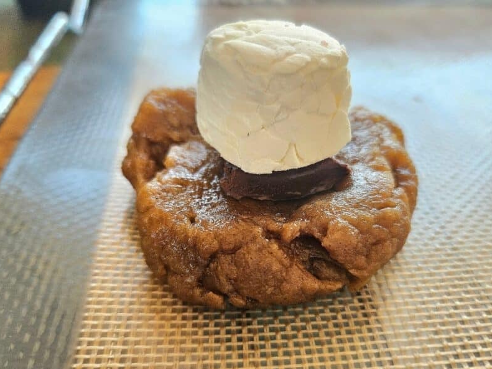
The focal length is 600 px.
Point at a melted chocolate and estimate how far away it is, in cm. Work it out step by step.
Position in the image: (283, 181)
Opposite edges: (221, 186), (348, 175)
Size in the image = √((348 − 221)² + (186 − 175)²) = 127 px
True size ≈ 2.6 cm
Depth = focal length × true size ÷ size in the image = 600 × 2.6 ÷ 127 = 12.3 cm
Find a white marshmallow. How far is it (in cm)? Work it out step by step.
Position in the image: (273, 96)
Opposite edges: (201, 61), (351, 132)
Size in the image = √((351 − 201)² + (132 − 61)²) = 166 px
True size ≈ 3.1 cm
Depth = focal length × true size ÷ size in the image = 600 × 3.1 ÷ 166 = 11.2 cm
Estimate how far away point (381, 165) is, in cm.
12.8
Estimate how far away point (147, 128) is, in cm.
13.6
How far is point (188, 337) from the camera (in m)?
0.118
